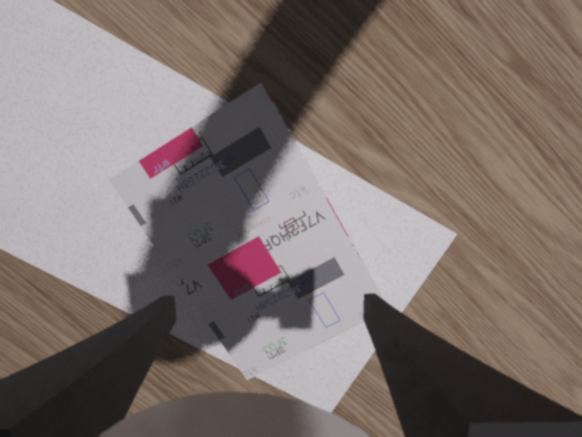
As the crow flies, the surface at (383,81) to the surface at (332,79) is 1.5 inches.
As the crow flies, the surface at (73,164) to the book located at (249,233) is 6.1 inches.
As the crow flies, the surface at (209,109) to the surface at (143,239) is 4.7 inches.
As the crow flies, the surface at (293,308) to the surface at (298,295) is 0.5 inches.
